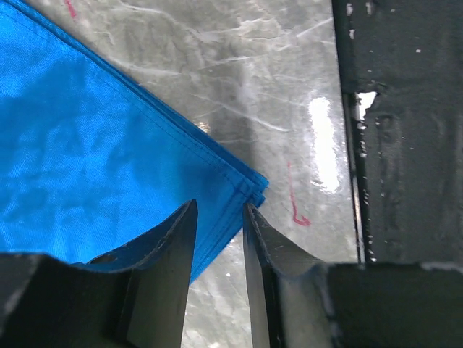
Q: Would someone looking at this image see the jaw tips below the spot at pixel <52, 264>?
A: No.
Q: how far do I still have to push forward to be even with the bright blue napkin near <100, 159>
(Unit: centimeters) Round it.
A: Close to 3 cm.
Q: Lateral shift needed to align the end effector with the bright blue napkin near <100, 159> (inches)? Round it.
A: From here, 3 in to the left.
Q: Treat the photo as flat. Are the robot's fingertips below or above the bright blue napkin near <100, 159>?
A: In the photo, the robot's fingertips are below the bright blue napkin near <100, 159>.
